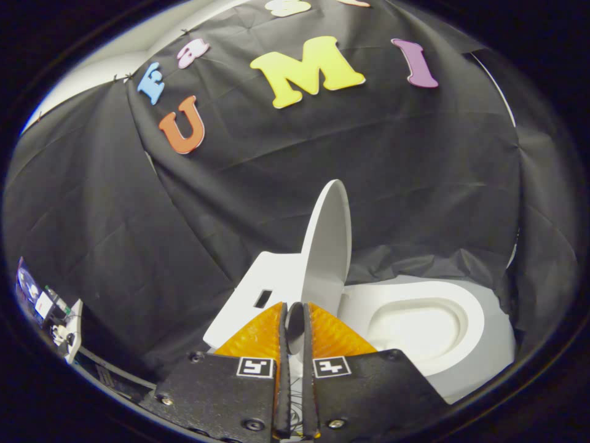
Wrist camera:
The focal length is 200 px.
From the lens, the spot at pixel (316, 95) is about 664 mm away.
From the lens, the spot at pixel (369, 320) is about 430 mm away.
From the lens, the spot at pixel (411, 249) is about 1026 mm away.
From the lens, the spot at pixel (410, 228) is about 951 mm away.
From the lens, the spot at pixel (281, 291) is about 442 mm away.
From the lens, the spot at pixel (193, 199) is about 1148 mm away.
